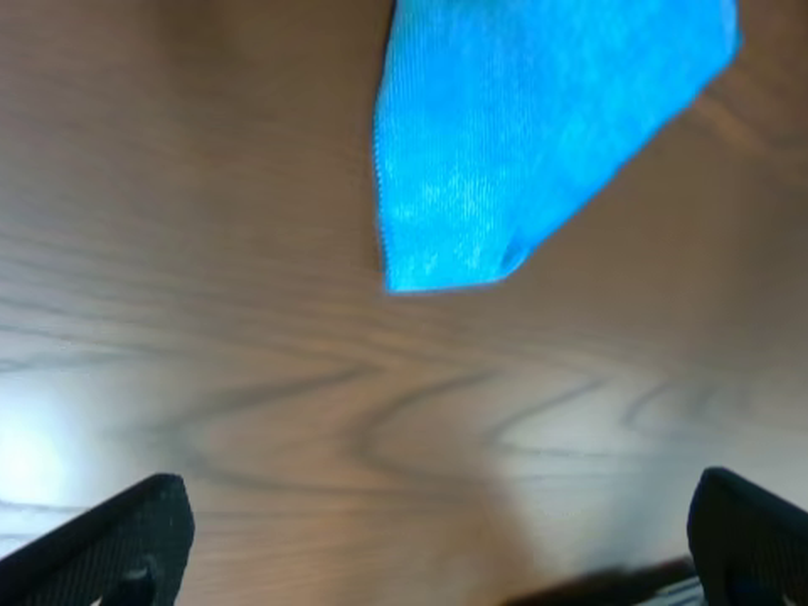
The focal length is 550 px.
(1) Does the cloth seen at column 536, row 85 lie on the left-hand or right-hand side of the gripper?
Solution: right
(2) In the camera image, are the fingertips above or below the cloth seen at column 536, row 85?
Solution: Below
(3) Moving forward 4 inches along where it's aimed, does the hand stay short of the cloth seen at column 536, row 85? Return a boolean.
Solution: True
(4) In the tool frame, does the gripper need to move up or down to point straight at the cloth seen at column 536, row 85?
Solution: Up
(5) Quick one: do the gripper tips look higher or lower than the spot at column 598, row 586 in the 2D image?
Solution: Higher
